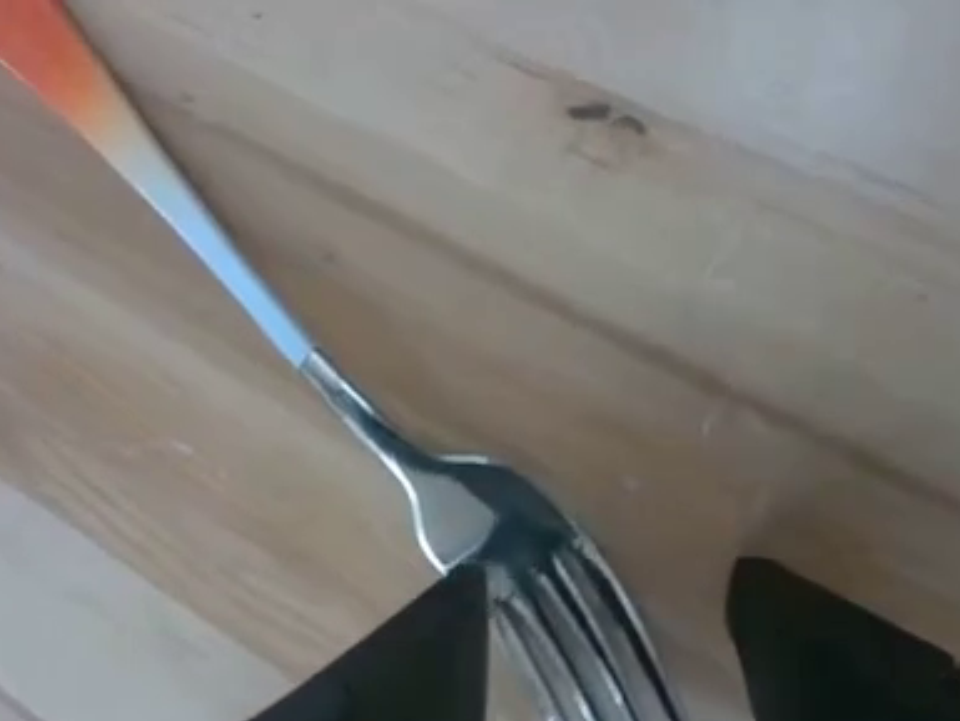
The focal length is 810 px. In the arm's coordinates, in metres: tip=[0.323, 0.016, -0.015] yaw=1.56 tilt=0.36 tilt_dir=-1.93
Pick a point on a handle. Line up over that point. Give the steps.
Handle: pixel (63, 73)
Where the gripper would land: (616, 590)
Error right in the image ≈ -0.081 m
Error up in the image ≈ 0.069 m
Image right, in the arm's axes = (cos(yaw), sin(yaw)) = (cos(1.56), sin(1.56)) = (0.011, 1.000)
Image up, in the arm's axes = (-sin(yaw), cos(yaw)) = (-1.000, 0.011)
Move = error right × image right + error up × image up = -0.081 × (0.011, 1.000) + 0.069 × (-1.000, 0.011) = (-0.070, -0.080) m
Target = tip + move = (0.323, 0.016) + (-0.070, -0.080) = (0.253, -0.064) m
Distance to move = √((-0.070)² + (-0.080)²) = 0.106 m
Lined up already (within 0.02 m)? 0.106 ≥ 0.02, so no
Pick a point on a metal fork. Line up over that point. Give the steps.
Metal fork: pixel (489, 522)
Where the gripper would land: (616, 590)
Error right in the image ≈ -0.018 m
Error up in the image ≈ 0.008 m
Image right, in the arm's axes = (cos(yaw), sin(yaw)) = (cos(1.56), sin(1.56)) = (0.011, 1.000)
Image up, in the arm's axes = (-sin(yaw), cos(yaw)) = (-1.000, 0.011)
Move = error right × image right + error up × image up = -0.018 × (0.011, 1.000) + 0.008 × (-1.000, 0.011) = (-0.008, -0.018) m
Target = tip + move = (0.323, 0.016) + (-0.008, -0.018) = (0.315, -0.002) m
Distance to move = √((-0.008)² + (-0.018)²) = 0.01970 m
Lined up already (within 0.02 m)? 0.01970 < 0.02, so yes
